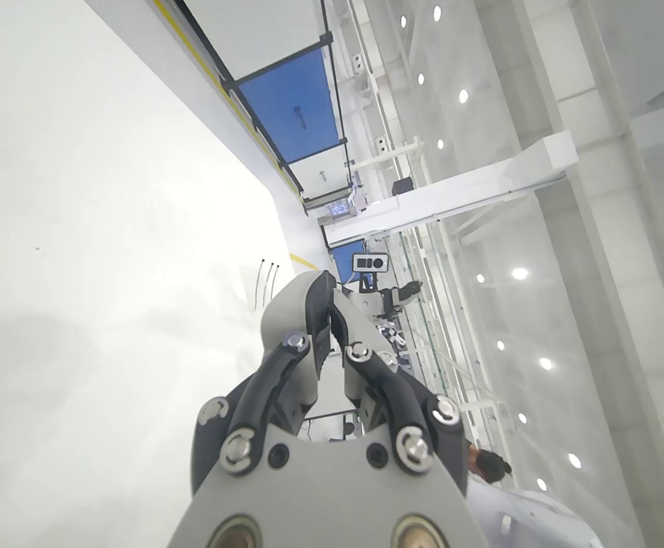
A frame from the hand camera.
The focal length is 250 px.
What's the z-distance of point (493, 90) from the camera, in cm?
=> 279.5
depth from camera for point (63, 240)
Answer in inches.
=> 7.0
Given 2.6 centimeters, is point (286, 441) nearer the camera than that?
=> No.
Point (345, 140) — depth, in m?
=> 2.842
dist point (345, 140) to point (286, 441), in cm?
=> 334.7
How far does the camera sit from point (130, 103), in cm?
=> 27.5
